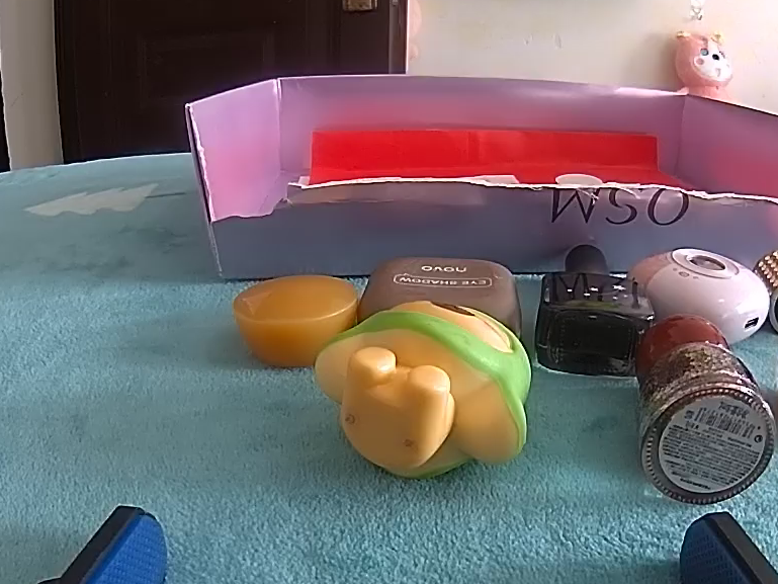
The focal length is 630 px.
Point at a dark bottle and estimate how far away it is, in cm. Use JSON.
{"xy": [591, 312], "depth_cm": 16.9}
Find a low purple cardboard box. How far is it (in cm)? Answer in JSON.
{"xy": [771, 179], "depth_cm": 33.2}
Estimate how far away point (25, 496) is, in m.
0.118
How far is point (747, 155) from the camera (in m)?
0.355
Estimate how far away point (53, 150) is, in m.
1.268
